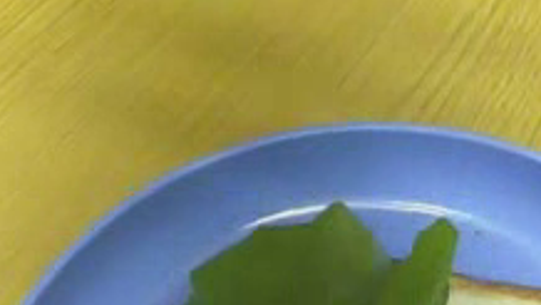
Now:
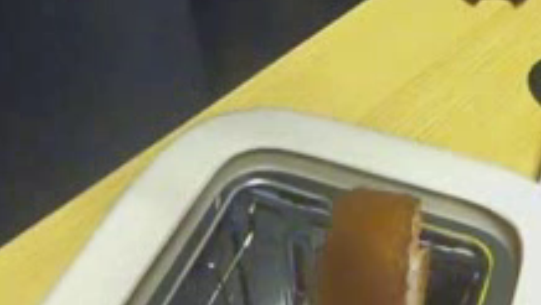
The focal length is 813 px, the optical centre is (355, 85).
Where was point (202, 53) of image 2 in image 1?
out of view
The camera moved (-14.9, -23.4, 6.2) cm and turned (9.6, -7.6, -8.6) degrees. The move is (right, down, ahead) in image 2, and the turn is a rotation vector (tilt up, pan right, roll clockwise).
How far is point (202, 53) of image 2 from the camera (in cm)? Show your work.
Match in image 1: out of view, so can't triangulate
Depth ~ 92.2 cm
